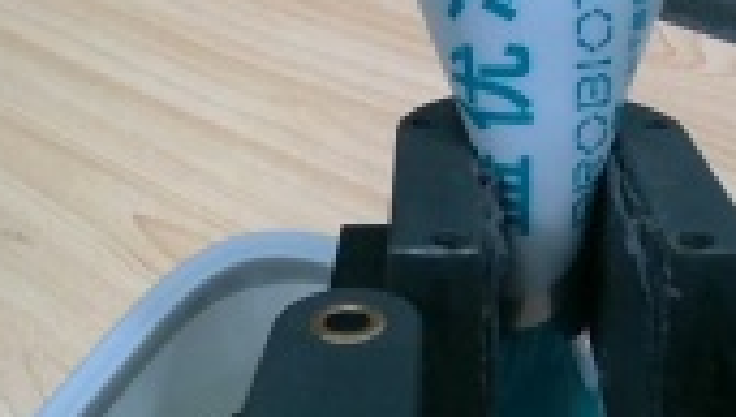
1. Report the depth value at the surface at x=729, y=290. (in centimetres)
7.4
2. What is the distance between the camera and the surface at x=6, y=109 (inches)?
14.0
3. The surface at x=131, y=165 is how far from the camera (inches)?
13.1
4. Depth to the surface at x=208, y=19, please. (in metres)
0.384
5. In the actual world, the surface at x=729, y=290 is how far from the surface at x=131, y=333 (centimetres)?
10.3
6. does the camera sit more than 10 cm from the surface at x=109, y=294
yes
